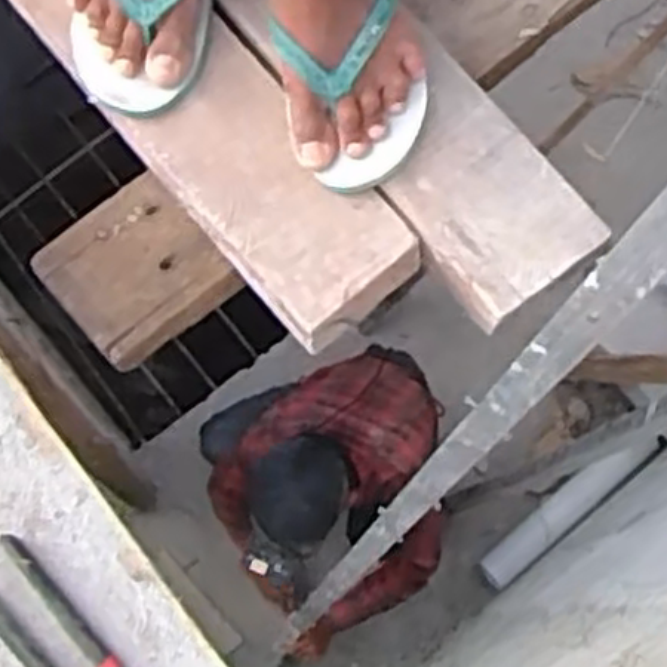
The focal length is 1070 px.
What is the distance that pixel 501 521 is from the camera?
263.7 cm

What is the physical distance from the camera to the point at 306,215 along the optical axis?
0.84m

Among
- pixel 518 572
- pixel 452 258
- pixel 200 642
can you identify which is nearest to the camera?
pixel 200 642

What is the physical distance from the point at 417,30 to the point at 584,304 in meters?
0.27

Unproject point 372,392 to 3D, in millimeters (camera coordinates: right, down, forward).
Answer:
(80, 119, 2193)

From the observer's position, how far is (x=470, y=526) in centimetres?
265.6

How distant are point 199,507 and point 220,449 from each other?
0.44 meters

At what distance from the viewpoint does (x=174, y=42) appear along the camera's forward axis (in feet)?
2.74

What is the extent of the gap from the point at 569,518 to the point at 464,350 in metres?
0.48

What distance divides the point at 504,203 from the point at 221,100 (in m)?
0.24

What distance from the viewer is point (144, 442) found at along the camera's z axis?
2.81 m

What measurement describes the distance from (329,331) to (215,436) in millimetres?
1630

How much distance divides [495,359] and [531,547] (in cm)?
45.3

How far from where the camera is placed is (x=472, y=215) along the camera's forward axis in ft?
2.66

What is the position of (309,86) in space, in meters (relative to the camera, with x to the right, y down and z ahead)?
(-0.018, -0.184, 0.800)

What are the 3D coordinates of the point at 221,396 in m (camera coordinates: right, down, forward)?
(-0.287, 0.161, 2.750)

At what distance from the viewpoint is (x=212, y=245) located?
88.7cm

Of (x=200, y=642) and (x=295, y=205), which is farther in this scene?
(x=295, y=205)

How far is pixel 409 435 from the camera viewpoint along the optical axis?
2.15 m

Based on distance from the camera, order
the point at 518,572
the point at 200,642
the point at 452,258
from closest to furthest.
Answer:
the point at 200,642 → the point at 452,258 → the point at 518,572

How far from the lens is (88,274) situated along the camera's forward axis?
874mm

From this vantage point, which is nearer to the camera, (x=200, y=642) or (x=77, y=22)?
(x=200, y=642)

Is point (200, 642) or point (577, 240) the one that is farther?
point (577, 240)
